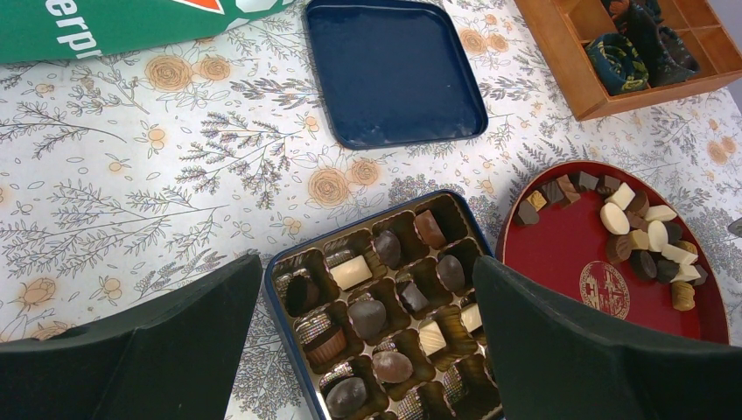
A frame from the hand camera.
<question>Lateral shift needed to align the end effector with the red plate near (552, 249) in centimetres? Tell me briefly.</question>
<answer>20.0cm right, roughly.</answer>
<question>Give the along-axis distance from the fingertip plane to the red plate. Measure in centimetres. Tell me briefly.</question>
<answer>About 15.4cm, forward only.</answer>
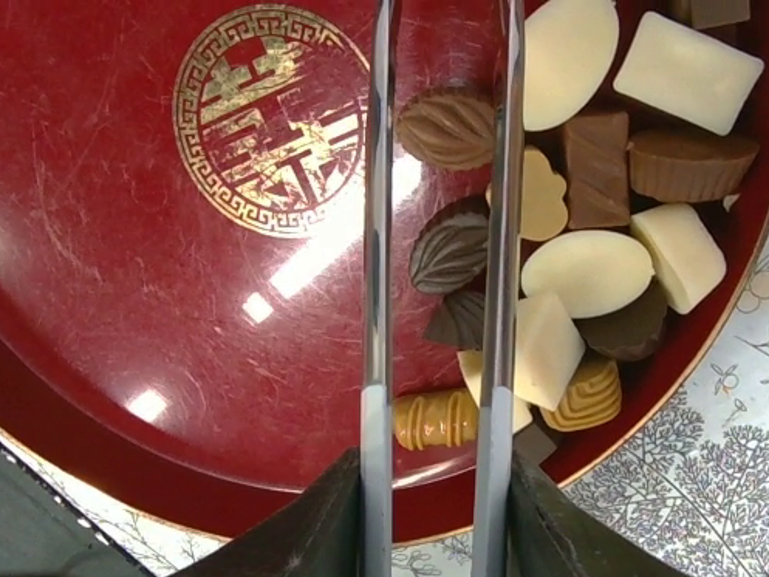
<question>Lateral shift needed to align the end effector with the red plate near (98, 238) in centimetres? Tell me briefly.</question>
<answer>12.0cm left, roughly.</answer>
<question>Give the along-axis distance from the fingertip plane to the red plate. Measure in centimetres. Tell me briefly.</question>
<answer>About 10.7cm, forward only.</answer>
